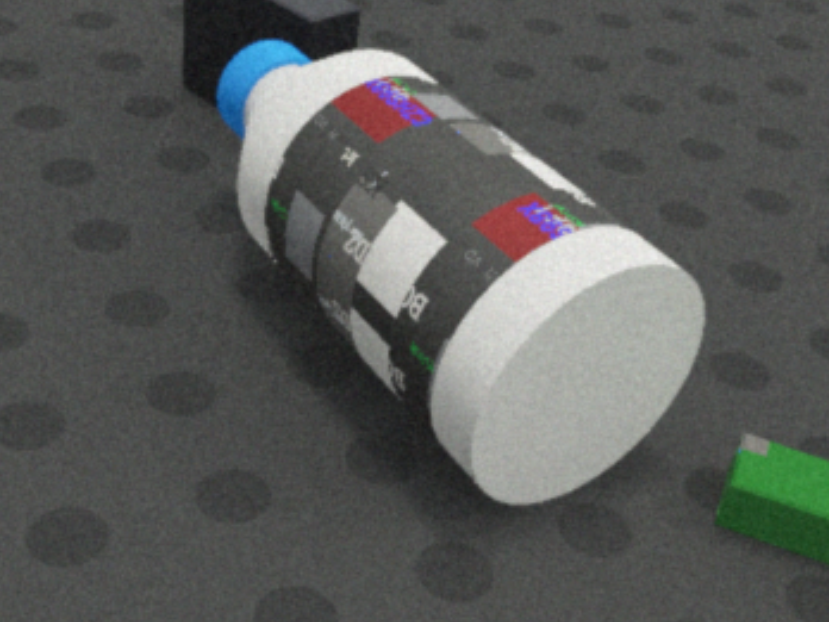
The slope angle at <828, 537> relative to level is 90°.
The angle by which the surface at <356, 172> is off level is 45°.
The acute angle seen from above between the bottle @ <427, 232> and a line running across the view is 56°.
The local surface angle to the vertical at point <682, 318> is 0°.
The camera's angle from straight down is 55°.
